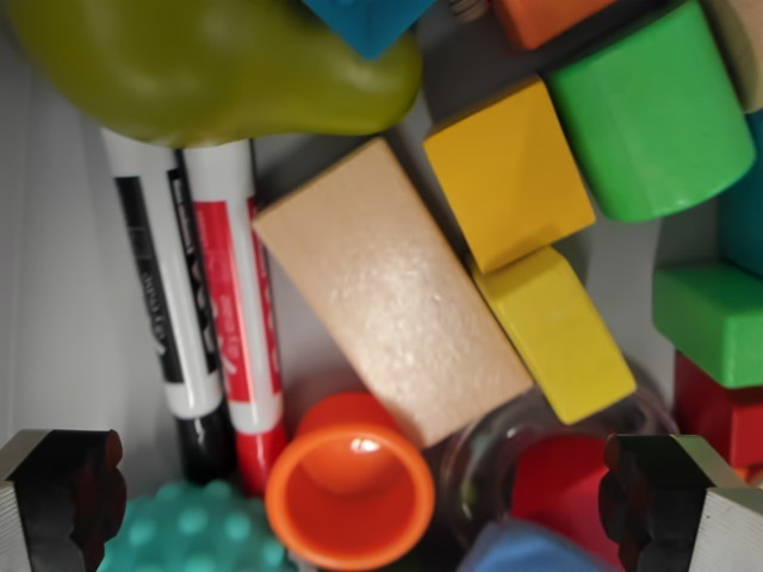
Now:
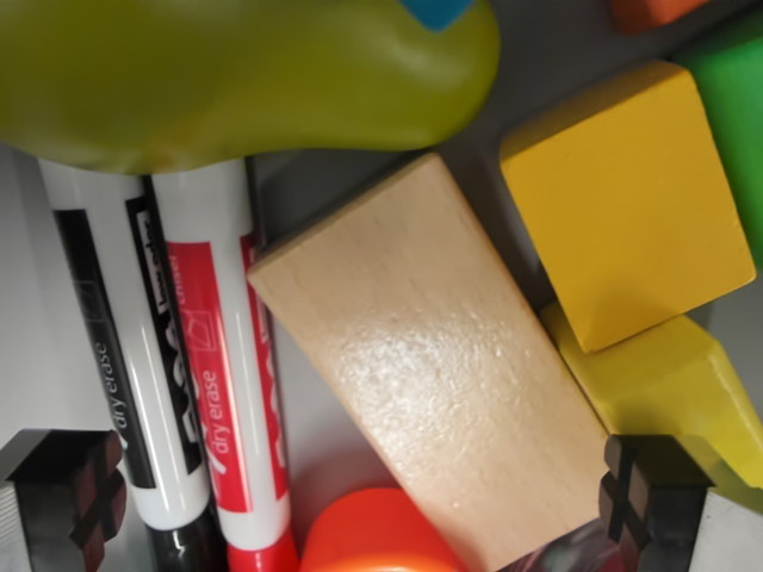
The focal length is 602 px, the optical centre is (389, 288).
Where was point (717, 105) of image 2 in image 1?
[565, 104]
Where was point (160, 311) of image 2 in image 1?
[189, 252]
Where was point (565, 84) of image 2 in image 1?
[476, 90]
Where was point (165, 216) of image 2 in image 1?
[193, 182]
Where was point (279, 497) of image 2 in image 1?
[275, 393]
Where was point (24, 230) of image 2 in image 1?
[89, 195]
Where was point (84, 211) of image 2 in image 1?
[136, 178]
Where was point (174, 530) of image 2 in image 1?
[196, 419]
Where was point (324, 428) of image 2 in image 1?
[308, 346]
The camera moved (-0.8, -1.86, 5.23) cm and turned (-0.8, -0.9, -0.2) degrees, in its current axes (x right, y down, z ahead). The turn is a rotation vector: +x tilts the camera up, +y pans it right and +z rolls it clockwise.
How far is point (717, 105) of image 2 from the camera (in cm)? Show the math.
In image 1: (565, 104)
Lens distortion: small
With the camera's turn undone = (565, 104) rotated by (0.8, 0.9, 0.2) degrees = (577, 95)
Parallax in x = 577 - 717 = -140 px
Pixels from centre = 577 - 389 = 188 px
Depth = (focal length * move right - pixels from centre * move ahead) / parallax = (602 * (-0.8) - 188 * 5.23) / (-140) = (-481.6 - 983.24) / (-140) = -1464.84 / (-140) = 10.5 cm
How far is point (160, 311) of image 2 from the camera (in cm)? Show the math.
In image 1: (189, 252)
Lens distortion: small
With the camera's turn undone = (189, 252) rotated by (0.8, 0.9, 0.2) degrees = (199, 243)
Parallax in y = 243 - 311 = -68 px
Pixels from centre = 243 - 288 = -45 px
Depth = (focal length * move down - pixels from centre * move ahead) / parallax = (602 * (-1.86) - (-45) * 5.23) / (-68) = (-1119.72 - (-235.35)) / (-68) = -884.37 / (-68) = 13.0 cm
